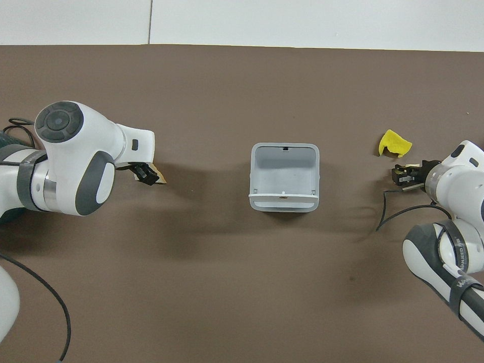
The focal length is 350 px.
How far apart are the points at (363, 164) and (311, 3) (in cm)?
47.1
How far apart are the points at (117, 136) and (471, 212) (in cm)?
62.7
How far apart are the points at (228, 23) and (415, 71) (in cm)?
52.3
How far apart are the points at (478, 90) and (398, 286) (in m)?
0.560
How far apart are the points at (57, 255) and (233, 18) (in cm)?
75.5
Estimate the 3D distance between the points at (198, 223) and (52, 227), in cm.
35.7
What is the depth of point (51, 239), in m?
0.850
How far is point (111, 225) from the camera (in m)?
0.853
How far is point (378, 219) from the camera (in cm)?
85.6
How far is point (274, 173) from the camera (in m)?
0.883
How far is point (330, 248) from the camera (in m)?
0.858
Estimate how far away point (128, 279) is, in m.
0.831
